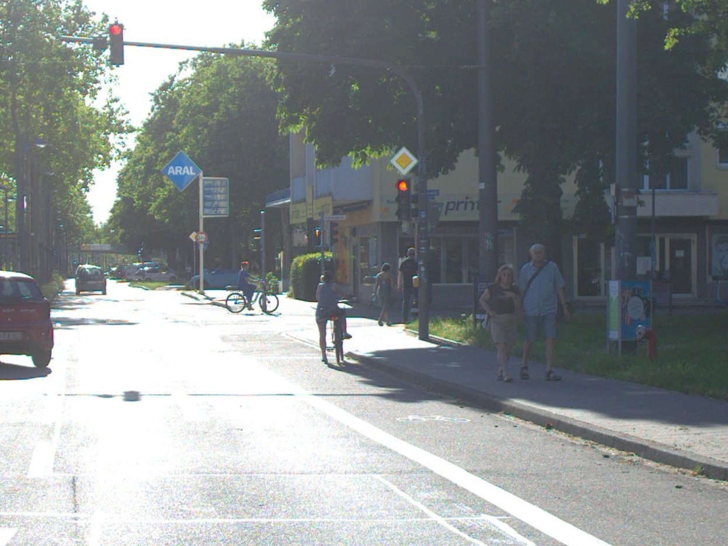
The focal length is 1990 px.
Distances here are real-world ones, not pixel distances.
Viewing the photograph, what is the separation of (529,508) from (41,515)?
121 inches

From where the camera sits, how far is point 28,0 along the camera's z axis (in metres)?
76.2

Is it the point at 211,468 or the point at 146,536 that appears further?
the point at 211,468

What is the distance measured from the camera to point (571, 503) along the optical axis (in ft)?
42.7

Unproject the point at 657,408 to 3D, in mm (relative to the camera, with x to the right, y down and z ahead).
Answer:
(3003, 1381, 20467)

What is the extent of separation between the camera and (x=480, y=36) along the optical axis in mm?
41280

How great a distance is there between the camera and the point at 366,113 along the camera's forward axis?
4260 cm

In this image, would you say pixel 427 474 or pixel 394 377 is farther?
pixel 394 377

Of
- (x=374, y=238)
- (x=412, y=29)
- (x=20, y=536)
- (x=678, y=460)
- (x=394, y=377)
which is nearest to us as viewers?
(x=20, y=536)

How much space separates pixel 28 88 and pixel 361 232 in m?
13.9

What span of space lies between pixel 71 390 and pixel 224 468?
32.9ft

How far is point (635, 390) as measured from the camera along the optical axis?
23.1 m

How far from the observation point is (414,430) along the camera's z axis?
1935 cm

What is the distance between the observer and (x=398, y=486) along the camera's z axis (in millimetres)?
13954

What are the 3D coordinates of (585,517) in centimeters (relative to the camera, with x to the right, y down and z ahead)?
(137, 150, 1235)

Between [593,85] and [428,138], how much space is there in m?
3.85

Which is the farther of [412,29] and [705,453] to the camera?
[412,29]

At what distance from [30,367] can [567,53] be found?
12.9 meters

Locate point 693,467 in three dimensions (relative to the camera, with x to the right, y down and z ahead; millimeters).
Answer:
(2592, 1522, 15787)

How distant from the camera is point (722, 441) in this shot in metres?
16.7

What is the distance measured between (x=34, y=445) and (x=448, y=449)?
11.6 ft

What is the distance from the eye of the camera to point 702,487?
46.1 feet

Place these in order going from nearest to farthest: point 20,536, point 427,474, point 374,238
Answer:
point 20,536
point 427,474
point 374,238
